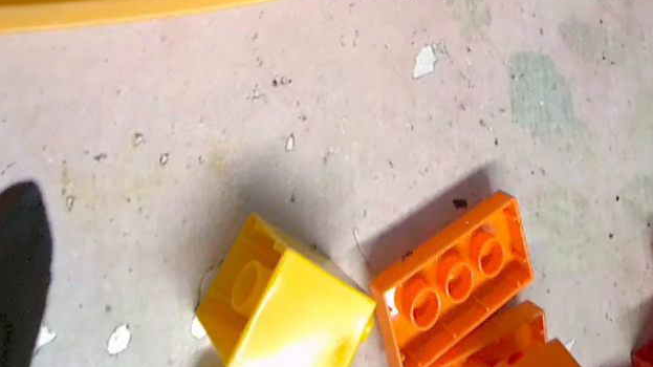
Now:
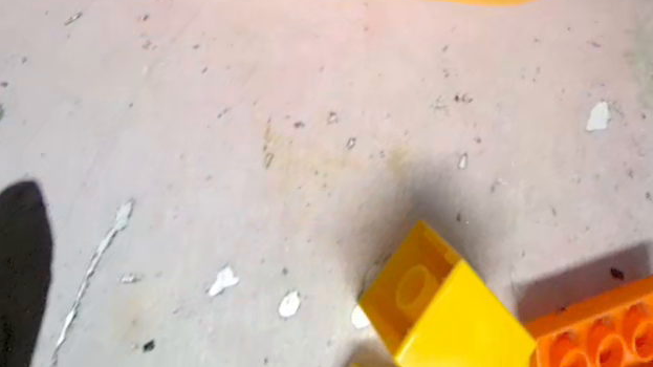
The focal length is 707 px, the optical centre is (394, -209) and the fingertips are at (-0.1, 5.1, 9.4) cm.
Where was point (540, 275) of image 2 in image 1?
[384, 227]
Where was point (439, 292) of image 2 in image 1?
[271, 283]
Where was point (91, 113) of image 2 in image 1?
out of view
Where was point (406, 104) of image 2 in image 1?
[219, 103]
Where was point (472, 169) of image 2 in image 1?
[300, 147]
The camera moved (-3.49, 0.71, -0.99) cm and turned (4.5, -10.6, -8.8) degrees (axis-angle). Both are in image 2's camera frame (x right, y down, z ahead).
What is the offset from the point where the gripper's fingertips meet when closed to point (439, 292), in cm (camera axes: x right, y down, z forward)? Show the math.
Match in image 1: (271, 283)
Lens distortion: small
With the camera's turn undone = (271, 283) rotated by (-4.5, 10.6, 8.8) degrees = (319, 340)
Shift in x = 319 - 439 = -120 px
Pixels from centre = 319 - 394 = -75 px
Depth = (focal length · move right - pixels from centre · move ahead) / shift = (707 · (-3.49) - (-75) · (-0.99)) / (-120) = (-2467.43 - 74.25) / (-120) = -2541.68 / (-120) = 21.2 cm
Right of the camera ≈ 1.4 cm
Down from the camera ≈ 14.0 cm
From the fingertips = (right, down, depth) - fingertips = (1.4, 14.0, 21.2) - (-0.1, 5.1, 9.4) = (1.5, 8.9, 11.8) cm
Is that point where the fingertips would close? no
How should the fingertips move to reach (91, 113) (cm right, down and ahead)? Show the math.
Match in image 1: out of view, so can't triangulate
Depth ≈ 20.8 cm
Right of the camera ≈ -8.9 cm
Down from the camera ≈ 8.8 cm
From the fingertips = (right, down, depth) - fingertips = (-8.9, 8.8, 20.8) - (-0.1, 5.1, 9.4) = (-8.8, 3.7, 11.4) cm
Is that point where the fingertips would close? no
